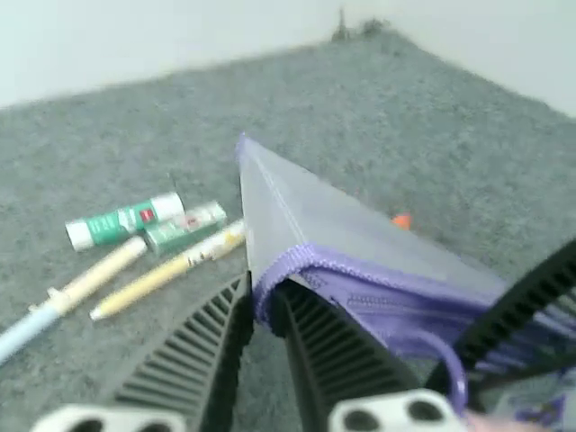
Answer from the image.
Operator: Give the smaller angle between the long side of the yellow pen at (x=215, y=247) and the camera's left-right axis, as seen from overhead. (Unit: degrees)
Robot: 45 degrees
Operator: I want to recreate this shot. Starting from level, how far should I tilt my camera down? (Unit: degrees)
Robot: 42 degrees
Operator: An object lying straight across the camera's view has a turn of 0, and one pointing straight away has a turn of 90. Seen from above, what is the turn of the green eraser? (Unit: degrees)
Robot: 37 degrees
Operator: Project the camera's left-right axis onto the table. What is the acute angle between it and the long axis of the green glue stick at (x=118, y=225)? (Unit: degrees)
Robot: 33 degrees
